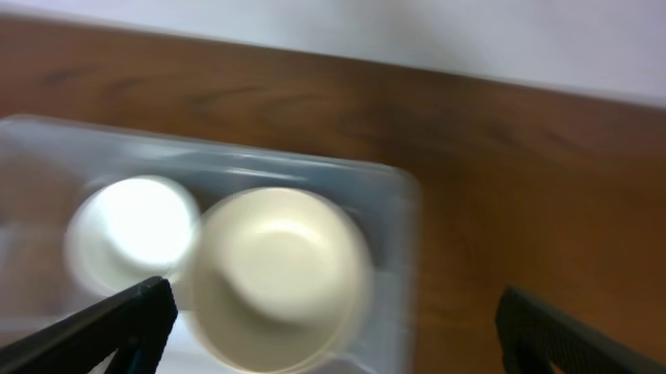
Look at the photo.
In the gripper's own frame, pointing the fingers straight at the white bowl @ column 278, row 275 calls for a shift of 5.8 cm to the left and 17.4 cm down.
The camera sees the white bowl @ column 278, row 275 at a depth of 37.2 cm.
